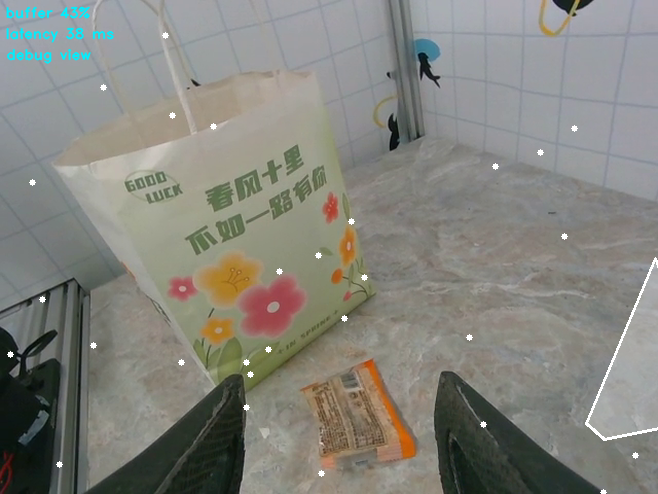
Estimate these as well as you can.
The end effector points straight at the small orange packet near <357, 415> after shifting 1.6 cm right and 20.4 cm down.
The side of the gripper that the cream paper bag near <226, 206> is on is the left.
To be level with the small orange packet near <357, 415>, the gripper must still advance 17.4 cm.
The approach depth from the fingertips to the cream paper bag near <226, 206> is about 21.8 cm.
